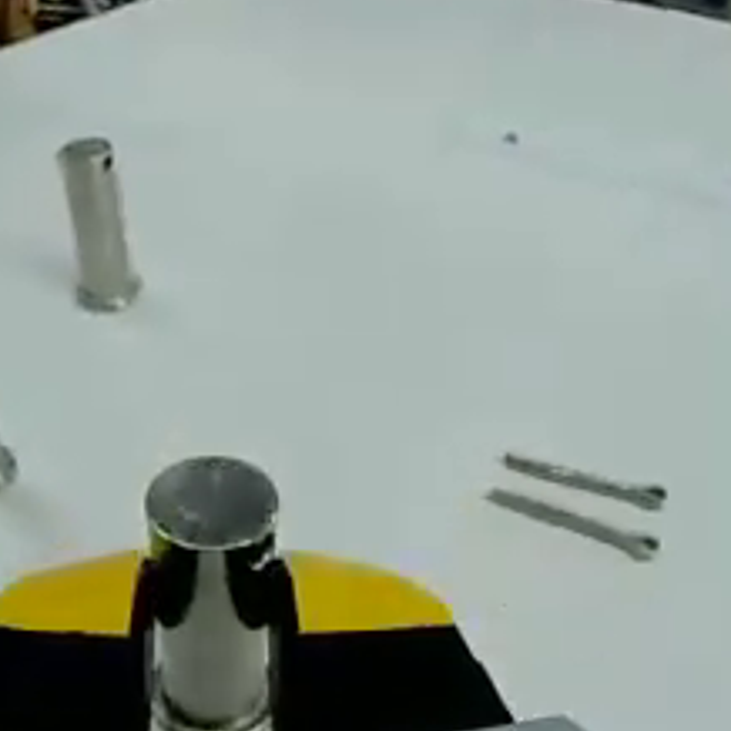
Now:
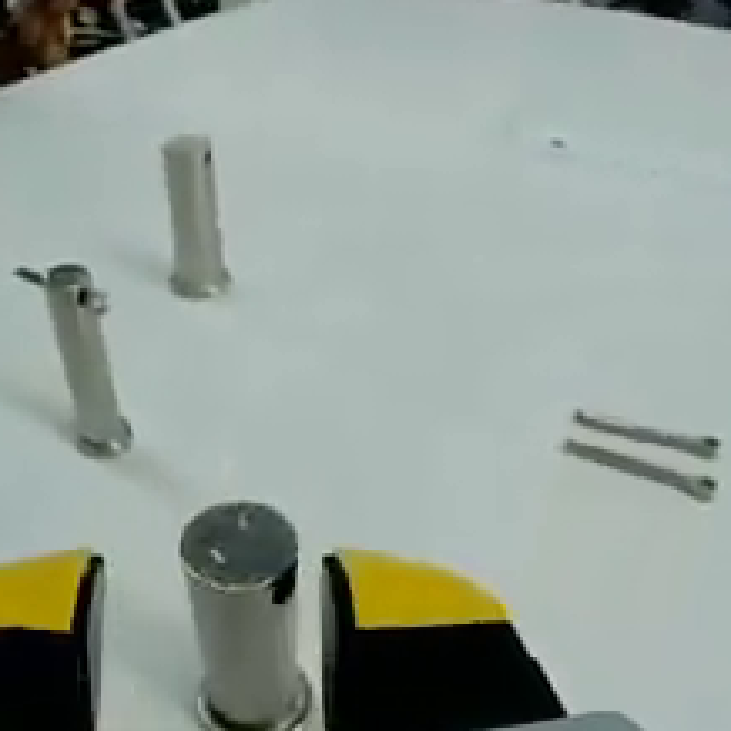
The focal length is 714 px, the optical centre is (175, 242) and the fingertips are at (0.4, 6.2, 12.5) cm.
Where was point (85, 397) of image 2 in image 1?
out of view
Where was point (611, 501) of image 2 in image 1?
[541, 556]
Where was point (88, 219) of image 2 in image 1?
out of view
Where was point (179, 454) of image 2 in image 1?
[67, 483]
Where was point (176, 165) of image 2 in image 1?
[74, 172]
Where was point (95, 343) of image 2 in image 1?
out of view
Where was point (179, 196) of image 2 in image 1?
[79, 204]
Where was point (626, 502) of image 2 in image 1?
[558, 558]
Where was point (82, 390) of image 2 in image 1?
out of view
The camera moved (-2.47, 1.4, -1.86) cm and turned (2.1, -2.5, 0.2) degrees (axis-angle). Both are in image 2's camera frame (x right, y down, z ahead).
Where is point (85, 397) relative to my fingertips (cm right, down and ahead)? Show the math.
In image 1: out of view, so can't triangulate
Depth ≈ 20.7 cm
Right of the camera = (x - centre x) · depth / focal length = (85 - 175) · 20.7 / 714 = -2.6 cm
Down from the camera = (y - centre y) · depth / focal length = (397 - 242) · 20.7 / 714 = 4.5 cm
Offset = (right, down, depth) - fingertips = (-2.6, 4.5, 20.7) - (0.4, 6.2, 12.5) = (-3.0, -1.7, 8.2) cm
If I closed now, would that point be between the fingertips? no
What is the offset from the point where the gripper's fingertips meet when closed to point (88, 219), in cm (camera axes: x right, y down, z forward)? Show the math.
In image 1: out of view, so can't triangulate
Depth ≈ 37.2 cm
Right of the camera = (x - centre x) · depth / focal length = (88 - 175) · 37.2 / 714 = -4.5 cm
Down from the camera = (y - centre y) · depth / focal length = (219 - 242) · 37.2 / 714 = -1.2 cm
Offset = (right, down, depth) - fingertips = (-4.5, -1.2, 37.2) - (0.4, 6.2, 12.5) = (-4.9, -7.4, 24.7) cm
If I closed now, would that point be between the fingertips? no
